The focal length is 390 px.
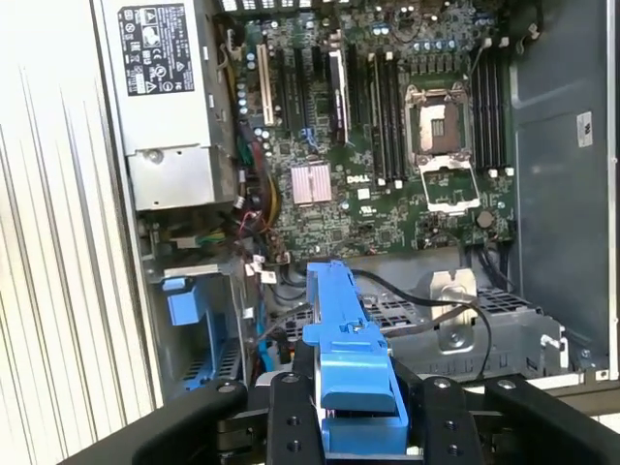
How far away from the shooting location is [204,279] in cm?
35.7

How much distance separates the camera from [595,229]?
0.344 m

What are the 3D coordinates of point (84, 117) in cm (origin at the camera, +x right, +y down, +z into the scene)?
(-27.7, -14.8, 46.8)

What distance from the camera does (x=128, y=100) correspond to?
298 millimetres

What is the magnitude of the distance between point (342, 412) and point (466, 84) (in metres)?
0.458

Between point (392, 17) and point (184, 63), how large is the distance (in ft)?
0.871

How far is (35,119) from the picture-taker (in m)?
0.469

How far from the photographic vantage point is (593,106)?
336 mm

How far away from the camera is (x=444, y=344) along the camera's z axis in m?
0.401

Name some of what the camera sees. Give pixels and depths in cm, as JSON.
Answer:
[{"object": "motherboard", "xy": [388, 127], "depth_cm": 45.4}]

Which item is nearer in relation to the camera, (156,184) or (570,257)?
(156,184)

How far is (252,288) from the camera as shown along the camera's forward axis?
1.325 feet

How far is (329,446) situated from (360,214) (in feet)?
1.259

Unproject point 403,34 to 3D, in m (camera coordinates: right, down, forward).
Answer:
(0.110, -0.238, 0.445)

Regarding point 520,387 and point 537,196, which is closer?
point 520,387

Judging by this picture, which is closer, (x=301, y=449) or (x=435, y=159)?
(x=301, y=449)

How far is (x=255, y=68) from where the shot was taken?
0.437 m

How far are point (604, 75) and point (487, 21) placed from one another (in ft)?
0.568
